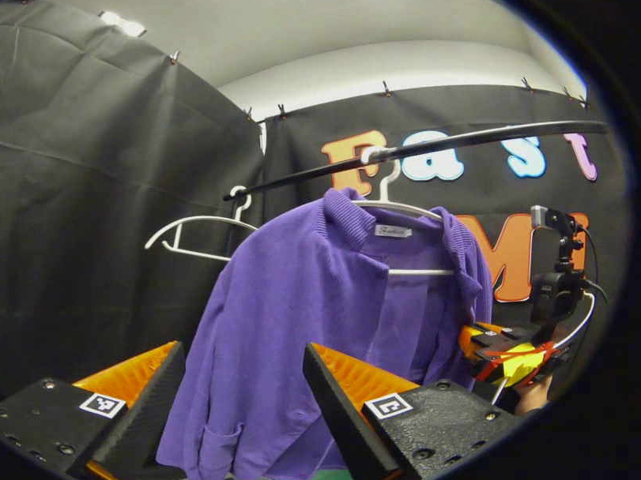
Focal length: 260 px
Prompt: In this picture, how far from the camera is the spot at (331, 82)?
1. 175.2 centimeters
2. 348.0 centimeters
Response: 1

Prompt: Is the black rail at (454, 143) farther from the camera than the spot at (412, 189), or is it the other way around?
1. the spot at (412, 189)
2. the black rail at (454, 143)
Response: 1

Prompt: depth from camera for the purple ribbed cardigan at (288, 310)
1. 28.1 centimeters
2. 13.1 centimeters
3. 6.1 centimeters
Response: 1

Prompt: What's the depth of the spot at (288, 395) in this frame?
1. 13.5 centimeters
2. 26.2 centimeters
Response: 2

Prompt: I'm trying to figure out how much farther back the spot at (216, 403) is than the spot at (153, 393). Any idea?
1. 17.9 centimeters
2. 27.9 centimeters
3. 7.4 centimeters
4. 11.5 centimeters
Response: 1

